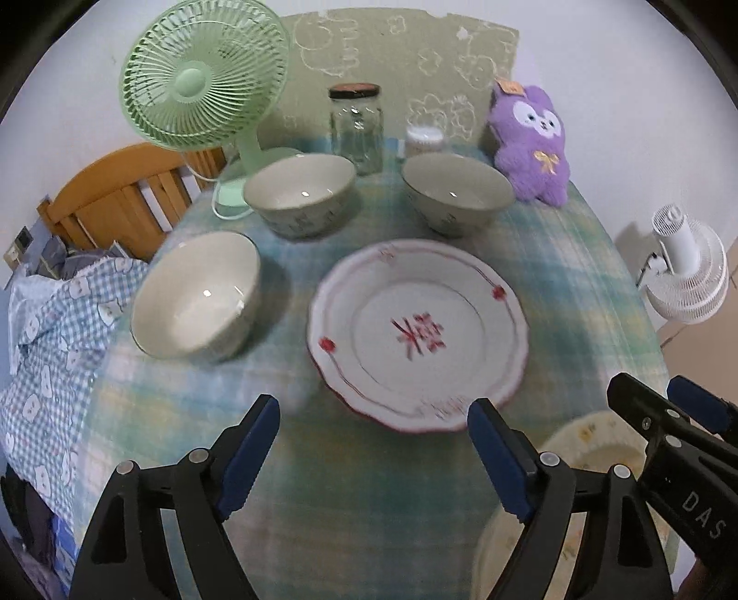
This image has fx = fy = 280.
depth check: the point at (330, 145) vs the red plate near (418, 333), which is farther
The point at (330, 145).
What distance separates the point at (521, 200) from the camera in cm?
About 36.2 cm.
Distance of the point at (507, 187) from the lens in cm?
About 26.4 cm.
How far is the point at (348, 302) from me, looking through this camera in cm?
About 24.2 cm.
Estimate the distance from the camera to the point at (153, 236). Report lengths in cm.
About 62.5 cm.
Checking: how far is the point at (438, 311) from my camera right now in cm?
About 24.9 cm.
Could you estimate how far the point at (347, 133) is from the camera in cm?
About 32.0 cm.
